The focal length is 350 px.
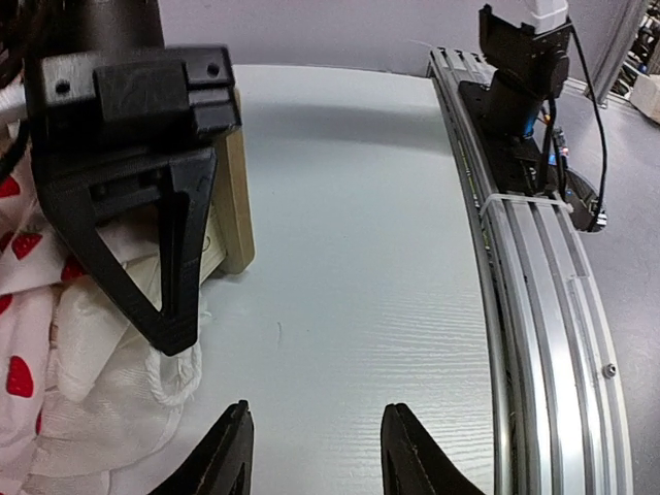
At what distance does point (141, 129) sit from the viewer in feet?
0.30

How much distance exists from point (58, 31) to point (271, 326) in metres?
0.21

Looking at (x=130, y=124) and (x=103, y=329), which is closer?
(x=130, y=124)

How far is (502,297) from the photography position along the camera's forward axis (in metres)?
0.25

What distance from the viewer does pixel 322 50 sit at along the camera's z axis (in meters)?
0.47

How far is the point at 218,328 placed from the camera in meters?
0.23

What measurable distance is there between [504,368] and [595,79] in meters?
0.55

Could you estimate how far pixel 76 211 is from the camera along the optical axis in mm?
91

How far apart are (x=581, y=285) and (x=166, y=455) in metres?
0.34

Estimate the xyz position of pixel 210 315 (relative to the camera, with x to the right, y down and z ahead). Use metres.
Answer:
(-0.077, 0.052, 0.239)

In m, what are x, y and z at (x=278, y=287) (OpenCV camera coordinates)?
(-0.030, 0.033, 0.254)

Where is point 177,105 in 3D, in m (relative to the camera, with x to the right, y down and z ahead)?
(-0.041, -0.039, 0.091)

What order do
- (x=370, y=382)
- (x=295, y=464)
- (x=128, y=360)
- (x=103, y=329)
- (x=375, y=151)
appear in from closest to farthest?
(x=103, y=329), (x=128, y=360), (x=295, y=464), (x=370, y=382), (x=375, y=151)

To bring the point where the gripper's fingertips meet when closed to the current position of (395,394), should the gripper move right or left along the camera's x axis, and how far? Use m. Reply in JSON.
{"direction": "right", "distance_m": 0.049}

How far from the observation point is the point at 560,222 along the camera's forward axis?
281 mm

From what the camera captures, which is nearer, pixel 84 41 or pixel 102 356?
pixel 84 41

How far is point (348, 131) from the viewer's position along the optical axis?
1.194 feet

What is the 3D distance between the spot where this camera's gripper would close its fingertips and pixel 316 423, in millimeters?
120

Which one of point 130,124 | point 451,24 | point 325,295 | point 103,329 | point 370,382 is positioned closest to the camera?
point 130,124

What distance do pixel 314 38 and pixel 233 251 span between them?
0.38m

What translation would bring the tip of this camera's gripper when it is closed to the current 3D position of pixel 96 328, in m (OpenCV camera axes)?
(-0.090, -0.018, 0.027)

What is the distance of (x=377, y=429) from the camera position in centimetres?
19.5

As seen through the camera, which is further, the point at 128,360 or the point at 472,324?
the point at 472,324

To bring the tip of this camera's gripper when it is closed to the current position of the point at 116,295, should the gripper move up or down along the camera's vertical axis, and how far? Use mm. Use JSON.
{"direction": "up", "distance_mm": 34}

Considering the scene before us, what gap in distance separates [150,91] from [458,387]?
235 mm

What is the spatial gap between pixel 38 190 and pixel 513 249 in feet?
1.00

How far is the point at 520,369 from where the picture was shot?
8.35 inches
